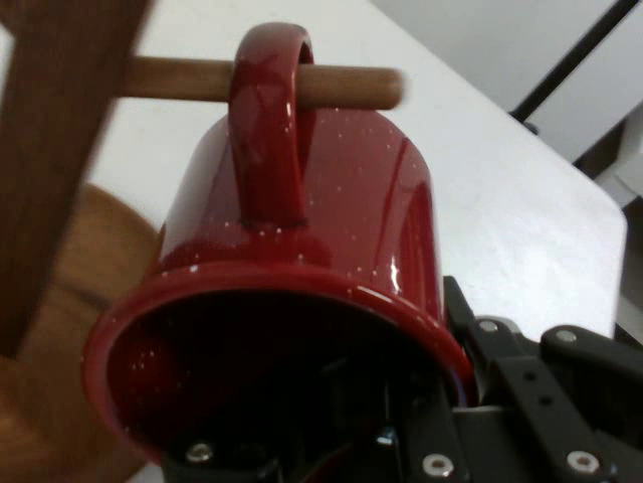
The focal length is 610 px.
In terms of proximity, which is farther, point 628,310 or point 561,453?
point 628,310

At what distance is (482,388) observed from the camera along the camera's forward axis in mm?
132

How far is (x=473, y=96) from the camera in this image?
51.1cm

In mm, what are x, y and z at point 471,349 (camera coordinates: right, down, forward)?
(35, 26, 144)

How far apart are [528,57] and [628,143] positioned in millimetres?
198

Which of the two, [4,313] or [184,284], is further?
[4,313]

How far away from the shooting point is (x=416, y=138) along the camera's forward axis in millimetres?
431

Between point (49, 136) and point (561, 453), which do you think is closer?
point (561, 453)

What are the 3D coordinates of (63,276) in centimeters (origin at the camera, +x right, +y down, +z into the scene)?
(-9.9, 1.4, 23.4)

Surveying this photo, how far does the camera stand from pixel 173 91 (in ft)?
0.44

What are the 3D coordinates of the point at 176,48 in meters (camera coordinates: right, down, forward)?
(-0.086, -0.114, 0.362)

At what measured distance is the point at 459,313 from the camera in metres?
0.16

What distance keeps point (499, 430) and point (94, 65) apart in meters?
0.11

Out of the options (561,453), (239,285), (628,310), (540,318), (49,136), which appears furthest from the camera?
(628,310)

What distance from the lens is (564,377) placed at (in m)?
0.14

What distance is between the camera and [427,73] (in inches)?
19.50

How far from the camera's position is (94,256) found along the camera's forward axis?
9.65 inches

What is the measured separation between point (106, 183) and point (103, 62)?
161mm

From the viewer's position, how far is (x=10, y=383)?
204 millimetres

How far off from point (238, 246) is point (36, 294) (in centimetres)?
10.0

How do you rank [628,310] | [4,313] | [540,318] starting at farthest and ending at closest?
1. [628,310]
2. [540,318]
3. [4,313]

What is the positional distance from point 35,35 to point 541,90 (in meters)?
0.64
